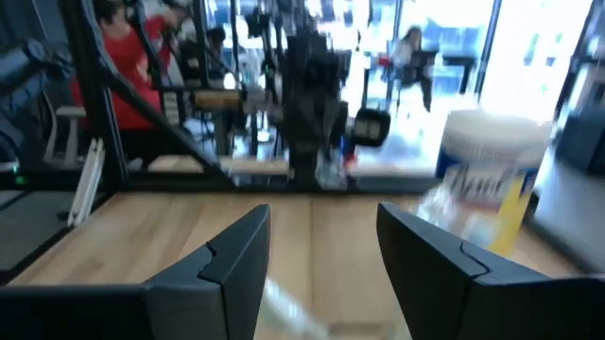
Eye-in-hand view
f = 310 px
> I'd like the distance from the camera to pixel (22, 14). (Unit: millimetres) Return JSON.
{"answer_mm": 2385}
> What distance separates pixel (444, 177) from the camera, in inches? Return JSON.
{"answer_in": 14.1}
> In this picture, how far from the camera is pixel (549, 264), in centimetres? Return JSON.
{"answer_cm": 40.8}
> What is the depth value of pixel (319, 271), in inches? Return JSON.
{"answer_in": 15.6}
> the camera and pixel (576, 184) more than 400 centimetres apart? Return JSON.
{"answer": false}
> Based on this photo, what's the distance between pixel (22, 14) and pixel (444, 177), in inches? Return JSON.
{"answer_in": 130.9}
